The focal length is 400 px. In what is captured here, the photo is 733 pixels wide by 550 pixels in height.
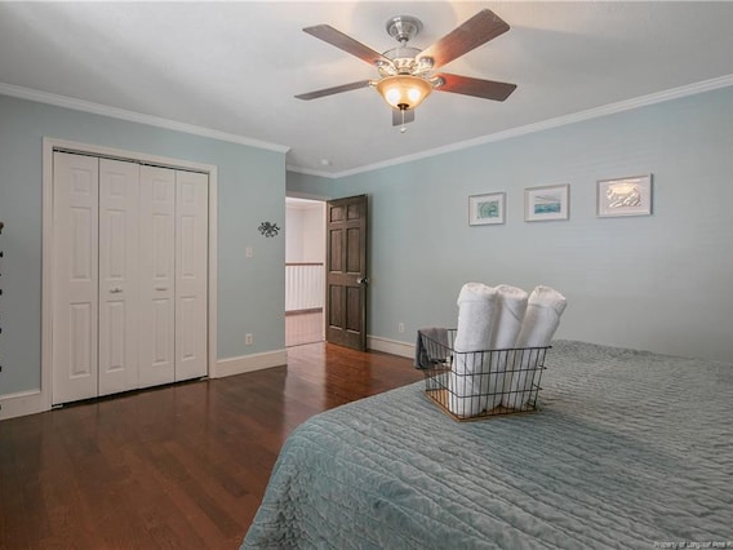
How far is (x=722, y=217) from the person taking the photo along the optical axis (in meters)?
2.78

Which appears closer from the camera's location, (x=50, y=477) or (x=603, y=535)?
(x=603, y=535)

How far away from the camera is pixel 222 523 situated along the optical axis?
6.13 feet

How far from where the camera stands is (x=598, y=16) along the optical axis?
6.76ft

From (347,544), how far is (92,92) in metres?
3.66

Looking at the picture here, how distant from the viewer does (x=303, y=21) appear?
2163 mm

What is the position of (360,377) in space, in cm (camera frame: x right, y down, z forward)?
(-5, 106, 412)

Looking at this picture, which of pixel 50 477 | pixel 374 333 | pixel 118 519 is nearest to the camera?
pixel 118 519

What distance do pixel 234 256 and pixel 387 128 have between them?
205 centimetres

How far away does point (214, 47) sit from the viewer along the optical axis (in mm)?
2429

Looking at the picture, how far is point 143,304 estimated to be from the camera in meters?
3.73

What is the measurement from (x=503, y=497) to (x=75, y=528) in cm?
208

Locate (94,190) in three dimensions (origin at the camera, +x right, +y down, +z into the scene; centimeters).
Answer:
(-230, -72, 346)

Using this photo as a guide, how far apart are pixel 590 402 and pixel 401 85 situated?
171cm

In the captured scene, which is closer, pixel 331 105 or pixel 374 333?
pixel 331 105

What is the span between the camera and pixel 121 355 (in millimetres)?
3622

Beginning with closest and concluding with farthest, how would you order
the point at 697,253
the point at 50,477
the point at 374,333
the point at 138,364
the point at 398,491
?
the point at 398,491 → the point at 50,477 → the point at 697,253 → the point at 138,364 → the point at 374,333

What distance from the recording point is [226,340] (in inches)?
166

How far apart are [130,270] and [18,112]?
4.62ft

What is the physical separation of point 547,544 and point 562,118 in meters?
3.75

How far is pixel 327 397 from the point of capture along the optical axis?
3.54 meters

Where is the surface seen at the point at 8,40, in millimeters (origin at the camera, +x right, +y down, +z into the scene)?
(-2110, -1383, 2430)

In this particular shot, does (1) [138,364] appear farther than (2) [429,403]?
Yes
